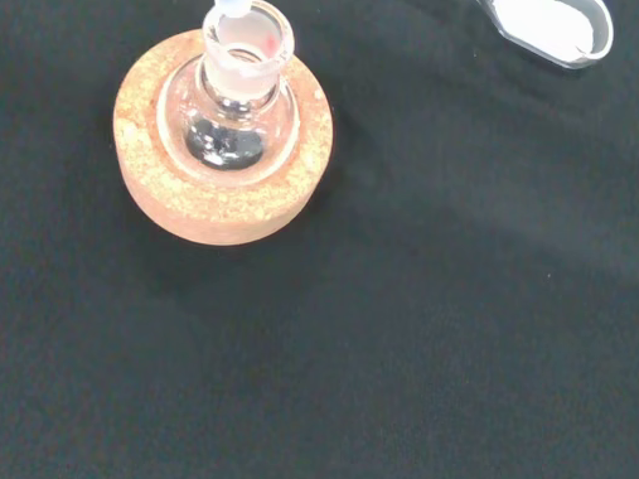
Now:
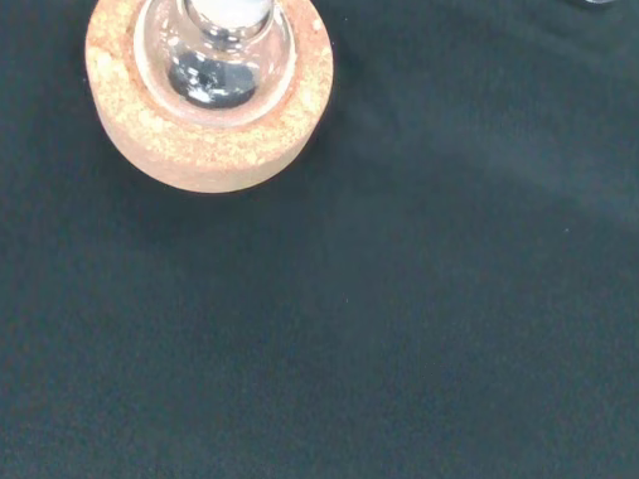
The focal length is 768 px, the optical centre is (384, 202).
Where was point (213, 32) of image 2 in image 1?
[226, 103]
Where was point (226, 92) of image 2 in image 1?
[237, 155]
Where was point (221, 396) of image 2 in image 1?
[231, 432]
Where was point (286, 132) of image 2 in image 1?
[291, 191]
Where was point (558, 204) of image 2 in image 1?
[541, 252]
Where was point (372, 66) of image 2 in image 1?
[368, 128]
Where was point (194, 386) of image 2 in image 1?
[207, 423]
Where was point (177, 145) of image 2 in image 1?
[193, 203]
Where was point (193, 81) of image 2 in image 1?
[208, 146]
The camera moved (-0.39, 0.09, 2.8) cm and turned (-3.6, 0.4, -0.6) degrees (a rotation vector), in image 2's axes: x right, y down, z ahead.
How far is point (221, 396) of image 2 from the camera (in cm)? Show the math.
In image 1: (231, 432)
Lens distortion: small
Corrected for the turn = (231, 432) rotated by (3.6, -0.4, 0.6) degrees = (226, 379)
Disparity in y = 379 - 396 = -17 px
Pixels from centre = 379 - 202 = 177 px
Depth = (focal length * move down - pixels from centre * move ahead) / disparity = (768 * 0.09 - 177 * 2.8) / (-17) = (69.12 - 495.6) / (-17) = -426.48 / (-17) = 25.1 cm
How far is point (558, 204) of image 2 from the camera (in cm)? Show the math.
In image 1: (541, 252)
Lens distortion: small
Corrected for the turn = (541, 252) rotated by (3.6, -0.4, 0.6) degrees = (535, 205)
Disparity in x = 535 - 558 = -23 px
Pixels from centre = 535 - 384 = 151 px
Depth = (focal length * move right - pixels from centre * move ahead) / disparity = (768 * (-0.39) - 151 * 2.8) / (-23) = (-299.52 - 422.8) / (-23) = -722.32 / (-23) = 31.4 cm
